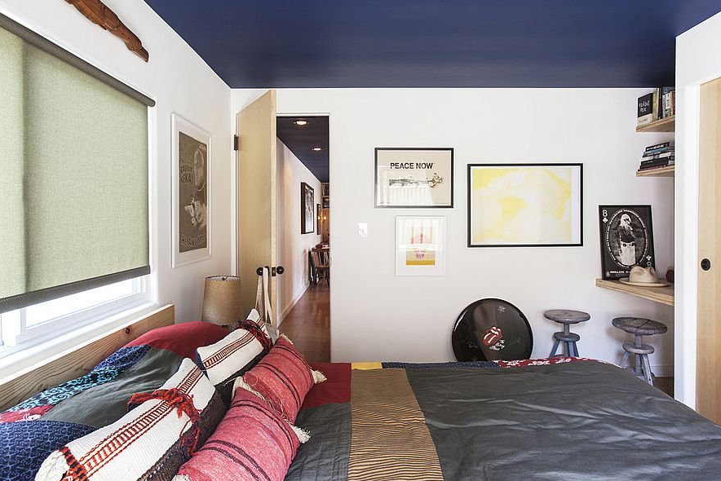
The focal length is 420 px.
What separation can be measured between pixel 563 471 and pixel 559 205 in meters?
2.77

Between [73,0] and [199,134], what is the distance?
128cm

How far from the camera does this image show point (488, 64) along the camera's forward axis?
9.89ft

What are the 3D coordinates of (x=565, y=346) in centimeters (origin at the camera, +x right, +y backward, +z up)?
(165, -339, -86)

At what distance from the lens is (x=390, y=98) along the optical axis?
3582 millimetres

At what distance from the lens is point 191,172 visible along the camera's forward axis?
2655 millimetres

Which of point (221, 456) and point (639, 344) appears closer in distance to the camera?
point (221, 456)

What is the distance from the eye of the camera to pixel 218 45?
2.69 m

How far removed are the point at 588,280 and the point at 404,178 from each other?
1835 millimetres

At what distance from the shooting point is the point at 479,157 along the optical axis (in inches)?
142

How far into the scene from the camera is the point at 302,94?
361cm

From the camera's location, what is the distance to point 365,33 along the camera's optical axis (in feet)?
8.27

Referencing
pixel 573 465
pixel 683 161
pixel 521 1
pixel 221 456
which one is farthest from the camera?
pixel 683 161

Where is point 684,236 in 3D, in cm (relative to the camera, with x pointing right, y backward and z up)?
(204, -262, 2)

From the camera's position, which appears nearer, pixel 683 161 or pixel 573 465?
pixel 573 465

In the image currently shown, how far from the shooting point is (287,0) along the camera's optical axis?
2.14 meters

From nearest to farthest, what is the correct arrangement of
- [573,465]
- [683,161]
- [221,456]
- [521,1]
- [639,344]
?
[221,456] < [573,465] < [521,1] < [683,161] < [639,344]

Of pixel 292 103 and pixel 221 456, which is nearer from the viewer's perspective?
pixel 221 456

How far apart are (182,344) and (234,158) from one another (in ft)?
7.23

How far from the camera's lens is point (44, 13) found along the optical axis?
1.45 meters

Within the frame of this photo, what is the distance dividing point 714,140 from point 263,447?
2.95 meters

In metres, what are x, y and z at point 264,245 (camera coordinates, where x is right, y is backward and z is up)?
(-0.71, -3.15, -0.04)

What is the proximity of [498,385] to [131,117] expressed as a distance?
2.08m
